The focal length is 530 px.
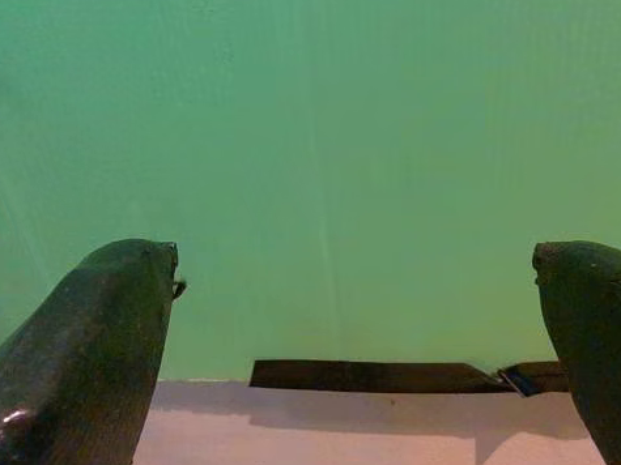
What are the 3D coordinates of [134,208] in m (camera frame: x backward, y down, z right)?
(-0.227, -0.011, -0.075)

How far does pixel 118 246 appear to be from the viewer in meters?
0.086

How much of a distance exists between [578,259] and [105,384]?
0.072 m

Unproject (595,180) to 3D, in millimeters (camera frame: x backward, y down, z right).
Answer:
(-202, -20, 110)

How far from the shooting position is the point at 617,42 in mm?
177

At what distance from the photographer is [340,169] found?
20.9 centimetres

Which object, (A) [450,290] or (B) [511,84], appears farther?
(A) [450,290]

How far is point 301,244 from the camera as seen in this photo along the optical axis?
227 millimetres

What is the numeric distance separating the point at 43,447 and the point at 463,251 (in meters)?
0.189

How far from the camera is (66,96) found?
0.669 feet

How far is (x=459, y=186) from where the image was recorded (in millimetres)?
208

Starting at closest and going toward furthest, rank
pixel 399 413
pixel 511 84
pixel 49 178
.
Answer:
pixel 511 84 < pixel 49 178 < pixel 399 413

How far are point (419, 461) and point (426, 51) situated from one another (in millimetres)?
226

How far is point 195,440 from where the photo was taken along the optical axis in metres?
0.312

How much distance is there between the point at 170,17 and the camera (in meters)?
0.186

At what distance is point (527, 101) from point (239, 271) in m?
0.136

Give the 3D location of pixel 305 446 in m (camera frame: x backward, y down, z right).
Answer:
(-0.305, 0.120, -0.003)

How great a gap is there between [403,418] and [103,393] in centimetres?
24.3

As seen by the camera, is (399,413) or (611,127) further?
(399,413)

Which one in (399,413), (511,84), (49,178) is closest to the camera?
(511,84)

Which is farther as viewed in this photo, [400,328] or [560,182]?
[400,328]

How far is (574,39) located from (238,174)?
13.3cm

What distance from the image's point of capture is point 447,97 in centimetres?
19.2
